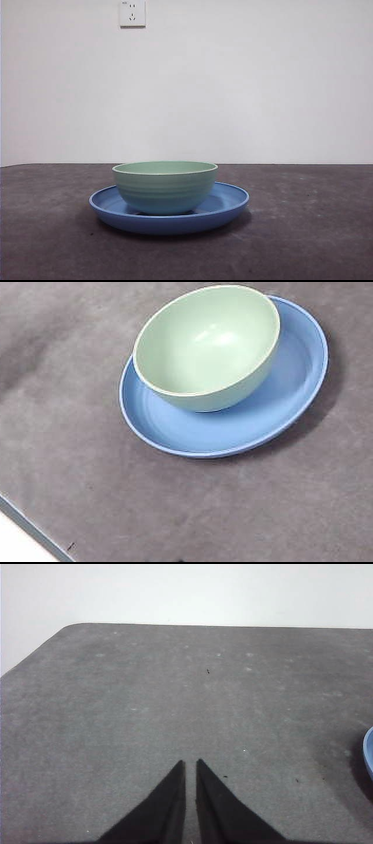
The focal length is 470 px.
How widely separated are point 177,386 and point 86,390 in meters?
0.118

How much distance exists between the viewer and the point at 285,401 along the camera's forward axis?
434 mm

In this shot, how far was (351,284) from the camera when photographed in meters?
0.507

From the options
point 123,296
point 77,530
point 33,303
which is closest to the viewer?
point 77,530

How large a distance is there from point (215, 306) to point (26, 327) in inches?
10.96

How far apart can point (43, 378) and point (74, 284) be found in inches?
6.40

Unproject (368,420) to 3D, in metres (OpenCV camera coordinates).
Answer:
(0.150, 0.000, 0.406)

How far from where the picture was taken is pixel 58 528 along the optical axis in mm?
427

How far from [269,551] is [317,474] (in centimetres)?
7.5

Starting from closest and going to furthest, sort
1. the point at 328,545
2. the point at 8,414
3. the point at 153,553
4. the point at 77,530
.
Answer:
the point at 328,545 → the point at 153,553 → the point at 77,530 → the point at 8,414

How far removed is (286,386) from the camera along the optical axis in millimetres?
444

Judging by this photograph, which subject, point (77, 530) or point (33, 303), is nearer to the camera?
point (77, 530)

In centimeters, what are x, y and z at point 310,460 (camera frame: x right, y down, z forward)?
(10.2, 3.2, 39.9)

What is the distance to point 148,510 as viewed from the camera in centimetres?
41.4

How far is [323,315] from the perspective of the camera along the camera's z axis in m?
0.493

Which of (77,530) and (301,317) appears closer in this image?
(77,530)

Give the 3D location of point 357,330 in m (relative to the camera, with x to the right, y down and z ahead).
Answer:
(0.160, -0.085, 0.468)

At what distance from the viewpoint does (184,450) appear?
0.430 meters

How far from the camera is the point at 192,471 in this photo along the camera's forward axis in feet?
1.398

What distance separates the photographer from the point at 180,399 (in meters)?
0.416

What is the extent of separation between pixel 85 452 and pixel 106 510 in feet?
0.248

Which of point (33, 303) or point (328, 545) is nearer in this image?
point (328, 545)

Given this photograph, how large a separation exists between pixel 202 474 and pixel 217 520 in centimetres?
4.8
